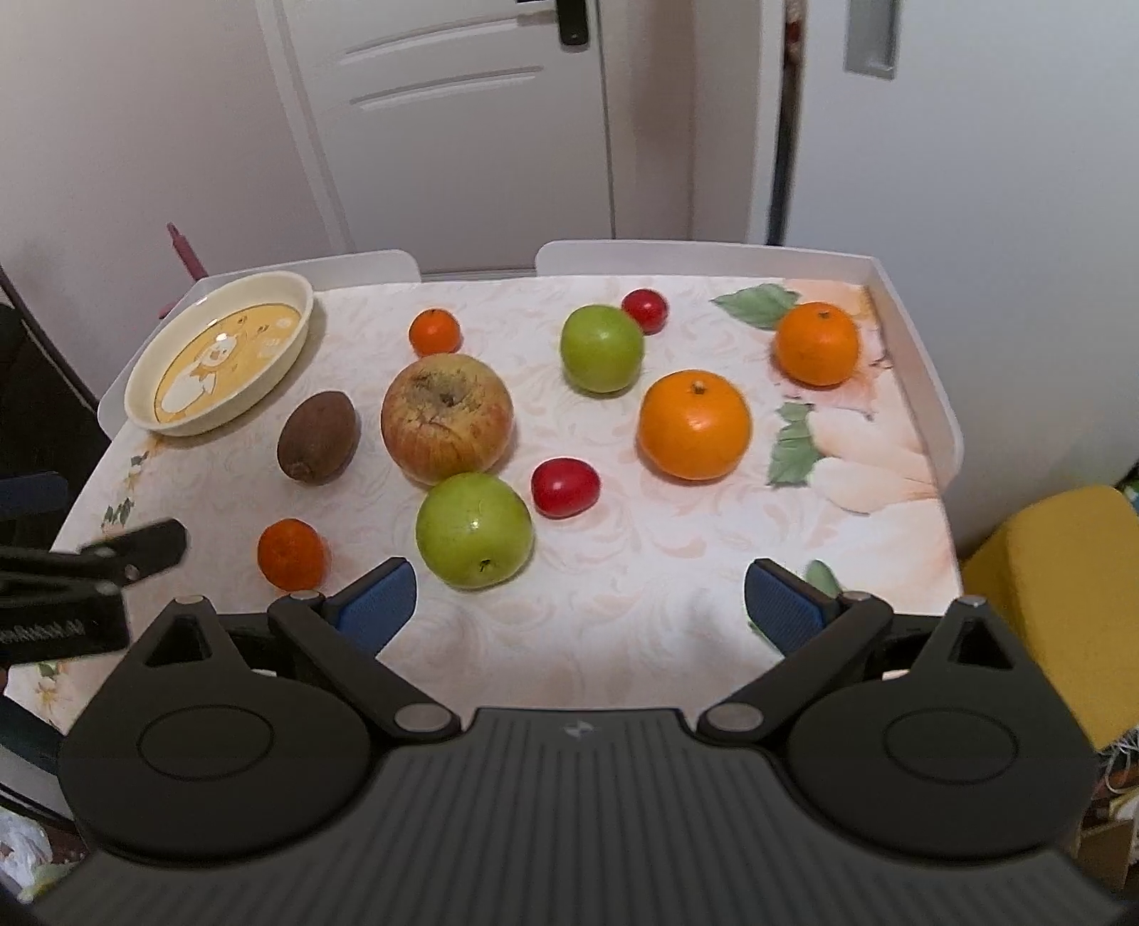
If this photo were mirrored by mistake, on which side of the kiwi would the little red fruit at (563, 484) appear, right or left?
left
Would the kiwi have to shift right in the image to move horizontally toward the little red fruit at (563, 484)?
yes
